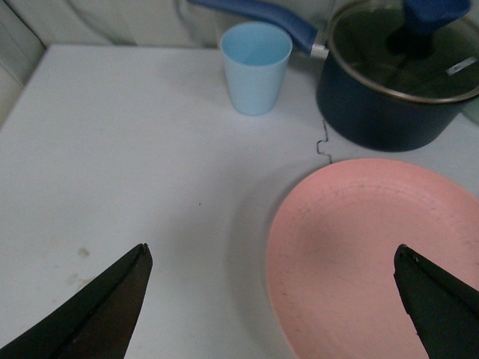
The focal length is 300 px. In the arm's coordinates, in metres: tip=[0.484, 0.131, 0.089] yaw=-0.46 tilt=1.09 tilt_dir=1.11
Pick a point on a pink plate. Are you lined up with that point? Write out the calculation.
Pink plate: pixel (374, 254)
Going straight down, the gripper lands at: (245, 323)
Offset right in the picture ≈ 0.124 m
Offset up in the picture ≈ 0.061 m
Picture right, in the arm's axes = (cos(yaw), sin(yaw)) = (cos(-0.46), sin(-0.46)) = (0.896, -0.444)
Picture up, in the arm's axes = (-sin(yaw), cos(yaw)) = (0.444, 0.896)
Move = offset right · picture right + offset up · picture up = 0.124 · (0.896, -0.444) + 0.061 · (0.444, 0.896) = (0.138, 0.000) m
Goal = tip + move = (0.484, 0.131) + (0.138, 0.000) = (0.622, 0.131) m
Distance to move = √(0.138² + 0.000²) = 0.138 m
Lined up (within 0.02 m)? 0.138 ≥ 0.02, so no
